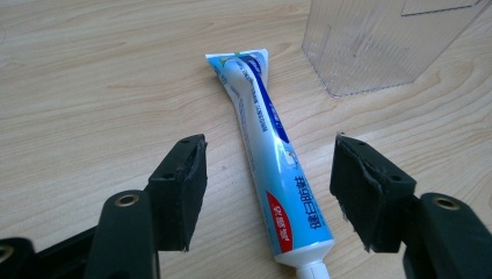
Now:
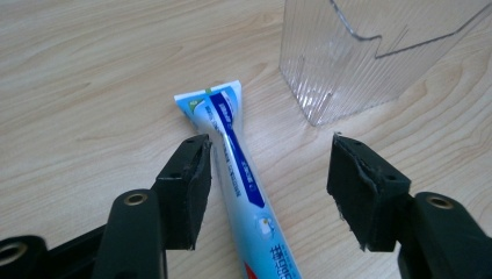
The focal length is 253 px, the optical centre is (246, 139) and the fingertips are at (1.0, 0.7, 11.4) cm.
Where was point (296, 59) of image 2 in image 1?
[319, 41]
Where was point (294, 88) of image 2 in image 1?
[315, 65]
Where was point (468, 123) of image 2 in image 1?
[480, 110]
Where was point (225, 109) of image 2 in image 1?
[255, 63]
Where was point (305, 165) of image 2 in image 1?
[324, 129]
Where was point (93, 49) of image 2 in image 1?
[131, 16]
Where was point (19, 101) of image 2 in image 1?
[57, 50]
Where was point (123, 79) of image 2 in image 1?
[156, 42]
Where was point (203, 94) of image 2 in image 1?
[232, 55]
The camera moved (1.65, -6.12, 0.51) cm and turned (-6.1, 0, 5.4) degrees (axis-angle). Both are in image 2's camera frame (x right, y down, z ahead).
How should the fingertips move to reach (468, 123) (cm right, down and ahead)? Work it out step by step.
In image 1: (480, 110)
Lens distortion: small
Without the rotation = (480, 110) rotated by (6.1, 0, -5.4) degrees = (480, 60)
Disparity in y = 60 - 123 = -63 px
Pixels from centre = 60 - 139 = -79 px
Depth = (focal length * move down - pixels from centre * move ahead) / disparity = (253 * (-6.12) - (-79) * 0.51) / (-63) = (-1548.36 - (-40.29)) / (-63) = -1508.07 / (-63) = 23.9 cm
Right of the camera ~ 21.2 cm
Down from the camera ~ -1.5 cm
Offset = (right, down, depth) - fingertips = (21.2, -1.5, 23.9) - (1.0, 0.7, 11.4) = (20.2, -2.2, 12.5) cm
Would closing now pinch that exact spot? no
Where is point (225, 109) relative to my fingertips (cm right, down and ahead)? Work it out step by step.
In image 1: (255, 63)
Lens distortion: small
Without the rotation = (255, 63) rotated by (6.1, 0, -5.4) degrees = (247, 32)
Disparity in y = 32 - 109 = -77 px
Pixels from centre = 32 - 139 = -107 px
Depth = (focal length * move down - pixels from centre * move ahead) / disparity = (253 * (-6.12) - (-107) * 0.51) / (-77) = (-1548.36 - (-54.57)) / (-77) = -1493.79 / (-77) = 19.4 cm
Right of the camera = (x - centre x) * depth / focal length = (225 - 246) * 19.4 / 253 = -1.6 cm
Down from the camera = (y - centre y) * depth / focal length = (109 - 139) * 19.4 / 253 = -2.3 cm
Offset = (right, down, depth) - fingertips = (-1.6, -2.3, 19.4) - (1.0, 0.7, 11.4) = (-2.6, -3.0, 8.0) cm
Would closing now pinch that exact spot? no
